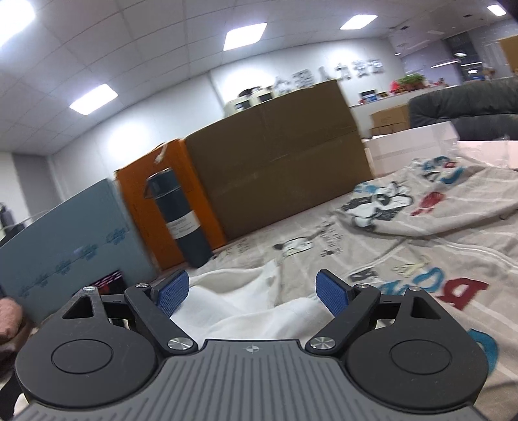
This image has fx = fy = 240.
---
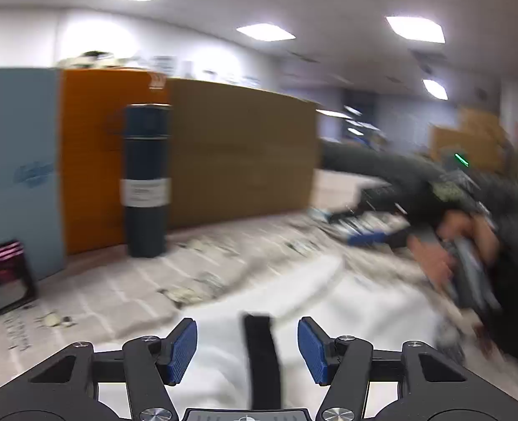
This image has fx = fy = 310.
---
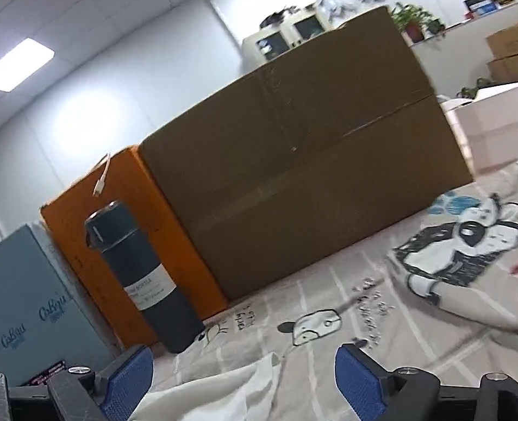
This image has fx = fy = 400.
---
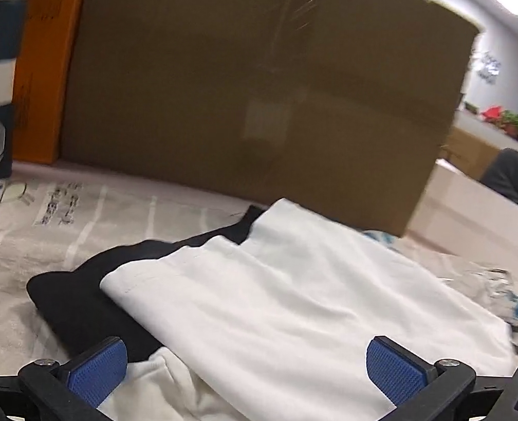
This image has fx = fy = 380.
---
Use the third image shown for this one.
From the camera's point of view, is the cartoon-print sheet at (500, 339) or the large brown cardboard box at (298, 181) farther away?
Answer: The large brown cardboard box.
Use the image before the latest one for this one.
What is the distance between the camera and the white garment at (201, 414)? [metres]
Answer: ~0.318 meters.
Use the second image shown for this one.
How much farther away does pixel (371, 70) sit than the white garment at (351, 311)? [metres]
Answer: ~5.123 meters.
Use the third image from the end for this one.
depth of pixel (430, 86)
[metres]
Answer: ~4.923 meters.
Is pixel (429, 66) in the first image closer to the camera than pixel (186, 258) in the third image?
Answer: No.
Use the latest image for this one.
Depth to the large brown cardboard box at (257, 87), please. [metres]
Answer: ~0.358 meters.
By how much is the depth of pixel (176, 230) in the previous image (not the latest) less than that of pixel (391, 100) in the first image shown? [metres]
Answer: 2.086 meters.
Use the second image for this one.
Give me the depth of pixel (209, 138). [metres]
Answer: ~0.531 meters.
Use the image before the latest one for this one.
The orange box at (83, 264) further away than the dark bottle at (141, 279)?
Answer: Yes.
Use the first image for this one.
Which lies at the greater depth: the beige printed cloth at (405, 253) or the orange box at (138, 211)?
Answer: The orange box.
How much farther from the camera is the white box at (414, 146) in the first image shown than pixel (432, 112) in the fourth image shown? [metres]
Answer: 0.142 meters.
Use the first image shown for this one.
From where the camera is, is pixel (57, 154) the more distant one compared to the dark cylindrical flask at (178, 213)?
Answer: Yes.
